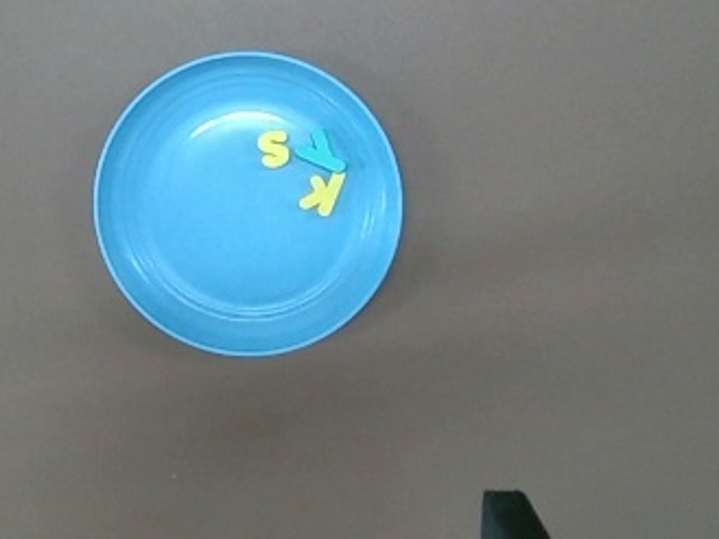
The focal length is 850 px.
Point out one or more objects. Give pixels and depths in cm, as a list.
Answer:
- blue plate [193,228]: 55.3 cm

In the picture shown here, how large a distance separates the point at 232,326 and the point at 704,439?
1.105 feet

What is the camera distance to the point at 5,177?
0.55 m

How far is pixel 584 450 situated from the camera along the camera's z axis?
0.61 meters

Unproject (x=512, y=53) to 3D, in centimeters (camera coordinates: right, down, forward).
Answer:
(10.0, -14.3, 55.6)

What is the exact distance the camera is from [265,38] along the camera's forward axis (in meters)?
0.54

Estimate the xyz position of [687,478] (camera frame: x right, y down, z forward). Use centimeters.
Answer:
(22.7, 14.4, 62.4)

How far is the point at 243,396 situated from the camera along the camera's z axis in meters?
0.59

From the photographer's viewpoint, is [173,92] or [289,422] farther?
[289,422]

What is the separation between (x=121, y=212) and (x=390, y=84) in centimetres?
19.5

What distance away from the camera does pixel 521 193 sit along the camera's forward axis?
0.57 meters

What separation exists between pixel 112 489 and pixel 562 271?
1.131ft

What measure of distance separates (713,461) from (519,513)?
0.54 metres

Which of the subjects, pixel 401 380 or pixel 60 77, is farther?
pixel 401 380

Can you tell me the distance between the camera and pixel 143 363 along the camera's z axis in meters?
0.58

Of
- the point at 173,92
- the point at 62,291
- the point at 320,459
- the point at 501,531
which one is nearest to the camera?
the point at 501,531

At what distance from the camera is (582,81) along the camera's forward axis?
22.18 inches

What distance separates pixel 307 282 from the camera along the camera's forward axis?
56.3cm
